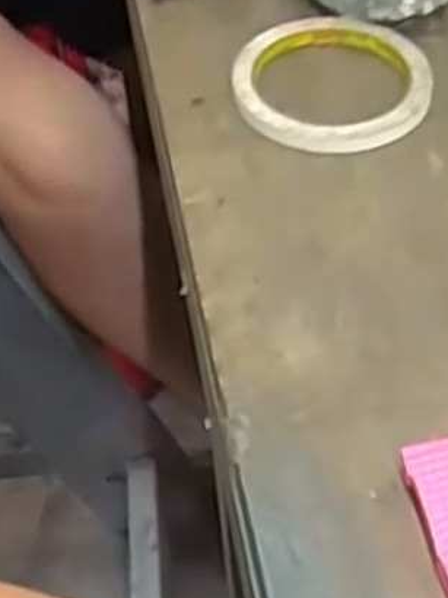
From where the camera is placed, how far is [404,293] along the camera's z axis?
0.444m

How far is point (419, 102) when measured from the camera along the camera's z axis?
51.4cm

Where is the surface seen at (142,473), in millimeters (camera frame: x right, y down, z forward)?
(-75, 162, 1020)

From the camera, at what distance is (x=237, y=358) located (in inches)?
16.78

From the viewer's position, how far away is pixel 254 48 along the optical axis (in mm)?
544

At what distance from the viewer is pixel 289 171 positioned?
49.5 cm

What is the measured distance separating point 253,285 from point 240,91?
12.2 cm

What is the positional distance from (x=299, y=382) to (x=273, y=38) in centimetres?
21.3

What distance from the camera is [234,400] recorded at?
41.4 cm

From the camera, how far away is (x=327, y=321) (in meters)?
0.437

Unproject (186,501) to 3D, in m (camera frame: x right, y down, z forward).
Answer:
(-0.034, 0.187, 1.010)

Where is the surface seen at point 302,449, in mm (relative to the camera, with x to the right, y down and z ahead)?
(29, 55, 397)

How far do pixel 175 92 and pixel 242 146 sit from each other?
5.4 centimetres

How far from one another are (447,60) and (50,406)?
505 millimetres

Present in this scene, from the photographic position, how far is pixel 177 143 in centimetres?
51.1

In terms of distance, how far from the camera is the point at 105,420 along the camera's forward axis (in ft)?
3.092
